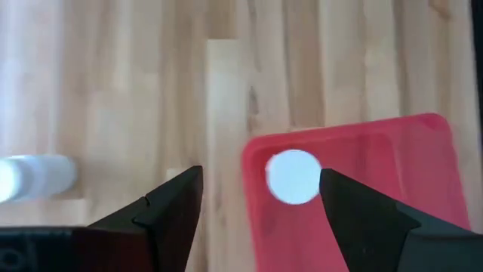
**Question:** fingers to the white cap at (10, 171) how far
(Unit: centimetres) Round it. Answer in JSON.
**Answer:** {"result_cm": 21}

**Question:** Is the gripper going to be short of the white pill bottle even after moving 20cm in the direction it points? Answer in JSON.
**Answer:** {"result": false}

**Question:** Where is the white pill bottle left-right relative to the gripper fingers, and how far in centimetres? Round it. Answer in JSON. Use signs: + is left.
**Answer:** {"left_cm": 19}

